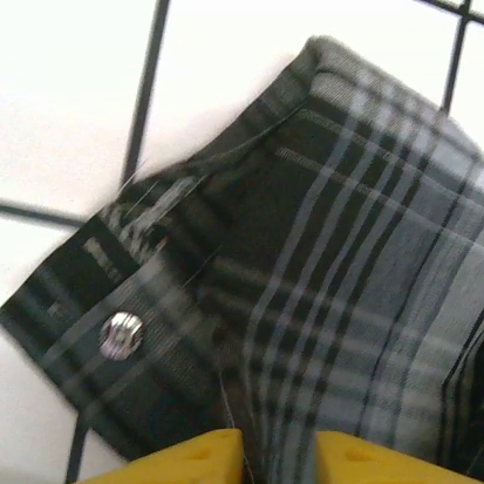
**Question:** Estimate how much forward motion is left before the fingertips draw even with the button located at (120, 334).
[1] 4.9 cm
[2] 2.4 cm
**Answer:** 1

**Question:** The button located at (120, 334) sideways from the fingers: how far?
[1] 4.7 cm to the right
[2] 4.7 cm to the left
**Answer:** 2

